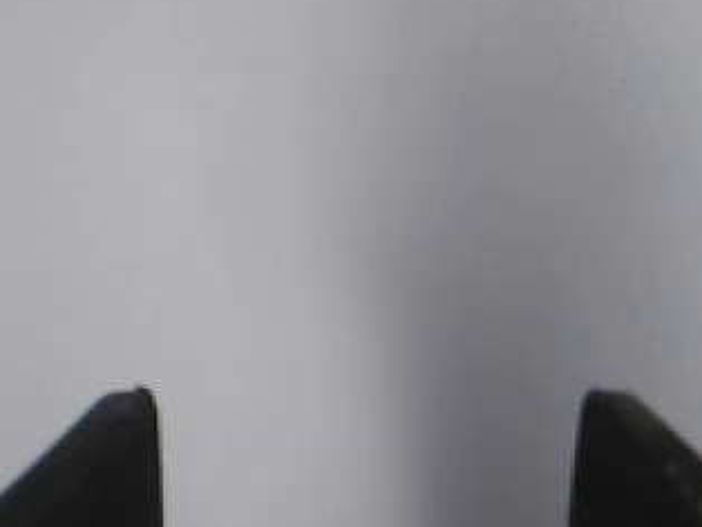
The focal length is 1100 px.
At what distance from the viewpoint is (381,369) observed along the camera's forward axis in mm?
345

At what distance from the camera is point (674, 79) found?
335mm

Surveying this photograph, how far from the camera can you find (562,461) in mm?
346

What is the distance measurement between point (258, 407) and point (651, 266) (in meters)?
0.13

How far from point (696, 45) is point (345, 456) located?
16.6 cm

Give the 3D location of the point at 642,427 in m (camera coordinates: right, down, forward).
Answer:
(0.028, 0.016, 0.109)

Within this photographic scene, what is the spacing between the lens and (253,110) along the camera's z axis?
0.34 meters

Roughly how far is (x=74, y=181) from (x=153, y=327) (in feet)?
0.17

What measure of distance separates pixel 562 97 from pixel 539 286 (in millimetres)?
59

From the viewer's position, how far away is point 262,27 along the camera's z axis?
1.100ft

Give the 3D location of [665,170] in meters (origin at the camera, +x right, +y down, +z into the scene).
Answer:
(0.096, -0.029, 0.338)

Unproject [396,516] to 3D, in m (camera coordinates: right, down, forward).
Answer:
(0.014, 0.078, 0.349)

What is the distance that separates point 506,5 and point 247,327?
0.13 meters

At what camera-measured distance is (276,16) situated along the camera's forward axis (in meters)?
0.34

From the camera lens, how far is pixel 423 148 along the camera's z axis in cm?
33.8

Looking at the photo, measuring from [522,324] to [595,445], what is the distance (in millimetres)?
234

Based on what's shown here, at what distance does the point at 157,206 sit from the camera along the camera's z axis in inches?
13.42

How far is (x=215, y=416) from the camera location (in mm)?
347
